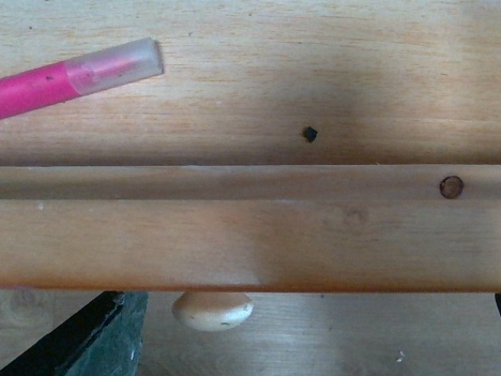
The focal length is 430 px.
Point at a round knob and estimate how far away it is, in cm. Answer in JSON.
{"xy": [214, 310], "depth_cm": 12.3}
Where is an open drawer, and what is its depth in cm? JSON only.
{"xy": [277, 230], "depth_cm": 6.7}
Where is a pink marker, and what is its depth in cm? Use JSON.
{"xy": [43, 88], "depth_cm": 16.0}
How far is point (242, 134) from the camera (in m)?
0.16
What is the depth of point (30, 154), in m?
0.16
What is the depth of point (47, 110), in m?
0.17
